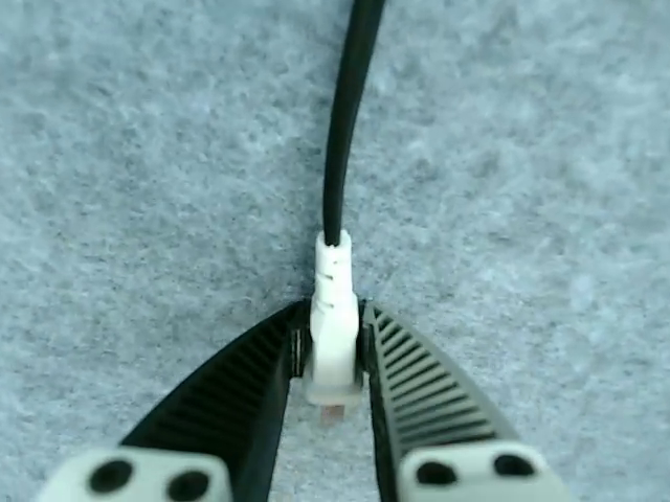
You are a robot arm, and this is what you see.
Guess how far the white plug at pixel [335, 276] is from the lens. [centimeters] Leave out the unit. 10.3
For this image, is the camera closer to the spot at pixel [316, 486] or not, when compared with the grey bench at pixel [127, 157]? No.
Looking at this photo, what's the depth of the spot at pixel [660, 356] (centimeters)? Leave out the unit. 12.0
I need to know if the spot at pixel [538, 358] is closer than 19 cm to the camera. Yes.
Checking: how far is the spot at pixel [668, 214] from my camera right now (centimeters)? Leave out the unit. 9.4
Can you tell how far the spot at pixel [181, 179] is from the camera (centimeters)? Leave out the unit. 10.0
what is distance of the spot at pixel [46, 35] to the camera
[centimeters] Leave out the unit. 8.3
